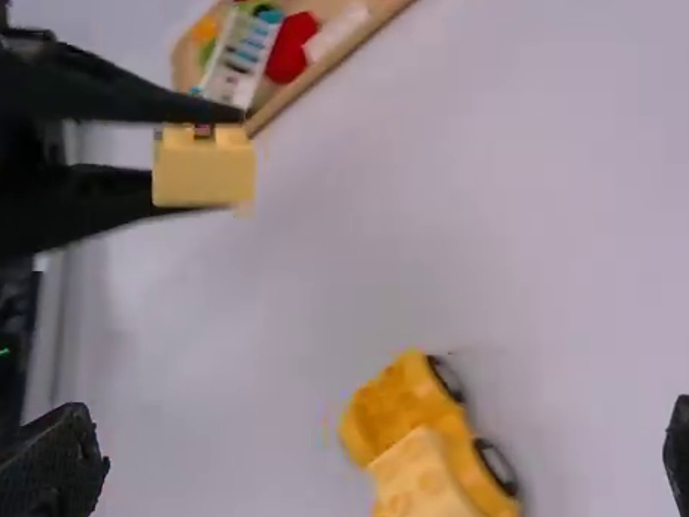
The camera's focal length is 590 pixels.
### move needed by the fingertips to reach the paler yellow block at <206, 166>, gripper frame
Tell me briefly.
5.6 cm left, 0.7 cm up and 10.4 cm forward to reach the paler yellow block at <206, 166>.

